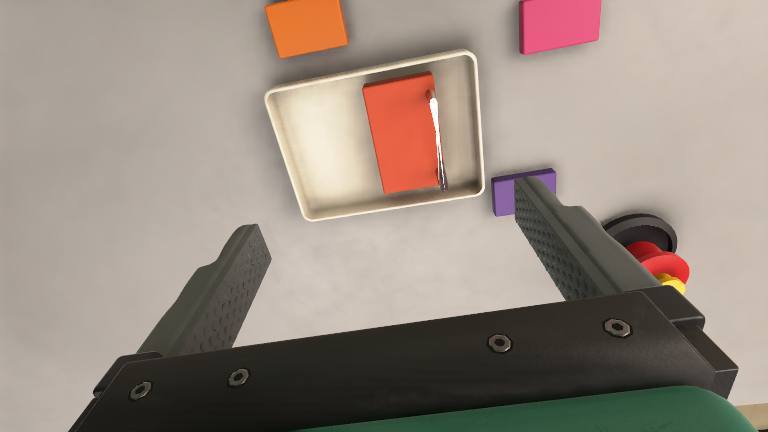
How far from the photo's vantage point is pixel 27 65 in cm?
33.4

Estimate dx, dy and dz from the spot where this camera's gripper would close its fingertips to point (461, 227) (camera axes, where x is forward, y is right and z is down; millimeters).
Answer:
(240, 83, 10)

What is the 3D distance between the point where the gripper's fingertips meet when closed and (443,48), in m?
0.218

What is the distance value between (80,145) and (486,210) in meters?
0.413

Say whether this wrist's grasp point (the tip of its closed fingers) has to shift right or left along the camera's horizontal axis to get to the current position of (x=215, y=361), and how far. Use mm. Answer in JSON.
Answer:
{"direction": "left", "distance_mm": 36}

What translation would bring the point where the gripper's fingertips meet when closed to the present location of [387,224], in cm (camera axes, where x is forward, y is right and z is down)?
(24.0, 0.3, 0.7)

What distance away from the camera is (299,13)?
0.977 ft

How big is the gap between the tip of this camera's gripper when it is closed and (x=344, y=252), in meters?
0.266

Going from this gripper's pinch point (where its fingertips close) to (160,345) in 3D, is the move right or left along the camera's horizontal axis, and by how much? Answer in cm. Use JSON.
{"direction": "left", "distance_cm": 6.3}

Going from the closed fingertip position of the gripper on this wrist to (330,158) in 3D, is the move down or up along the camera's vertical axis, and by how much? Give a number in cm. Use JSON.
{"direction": "up", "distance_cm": 5.9}

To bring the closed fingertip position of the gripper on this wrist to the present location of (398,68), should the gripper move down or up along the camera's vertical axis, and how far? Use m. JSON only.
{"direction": "up", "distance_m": 0.130}

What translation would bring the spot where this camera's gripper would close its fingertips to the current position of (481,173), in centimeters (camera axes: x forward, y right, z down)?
(18.2, 8.9, -4.2)

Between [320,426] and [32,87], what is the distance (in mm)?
446

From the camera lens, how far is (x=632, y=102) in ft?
1.106

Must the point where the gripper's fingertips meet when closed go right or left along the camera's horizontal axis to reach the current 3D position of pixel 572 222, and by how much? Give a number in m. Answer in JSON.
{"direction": "right", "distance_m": 0.059}

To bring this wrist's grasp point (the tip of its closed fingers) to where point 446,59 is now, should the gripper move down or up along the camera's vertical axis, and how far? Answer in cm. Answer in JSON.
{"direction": "up", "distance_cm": 13.6}

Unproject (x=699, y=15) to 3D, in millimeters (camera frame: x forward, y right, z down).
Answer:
(303, 255, -162)

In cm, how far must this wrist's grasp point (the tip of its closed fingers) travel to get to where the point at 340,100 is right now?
20.9

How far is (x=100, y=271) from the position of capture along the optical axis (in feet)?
1.463

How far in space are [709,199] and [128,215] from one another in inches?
24.00
